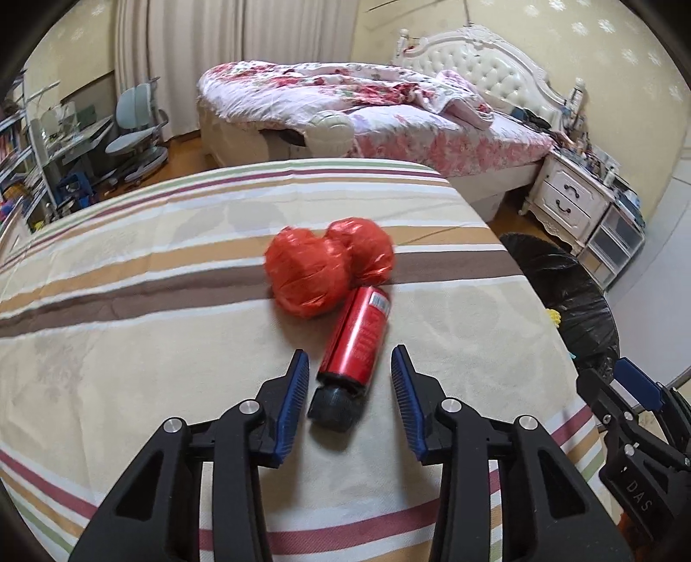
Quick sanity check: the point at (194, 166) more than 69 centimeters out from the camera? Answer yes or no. Yes.
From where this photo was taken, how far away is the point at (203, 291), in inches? Roughly 5.8 inches.
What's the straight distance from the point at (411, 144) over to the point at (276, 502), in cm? Roughly 70.6 centimeters.
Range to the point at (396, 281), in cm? Roughly 16.9 centimeters.
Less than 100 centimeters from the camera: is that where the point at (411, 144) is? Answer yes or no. Yes.
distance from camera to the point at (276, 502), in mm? Roughly 83 millimeters.
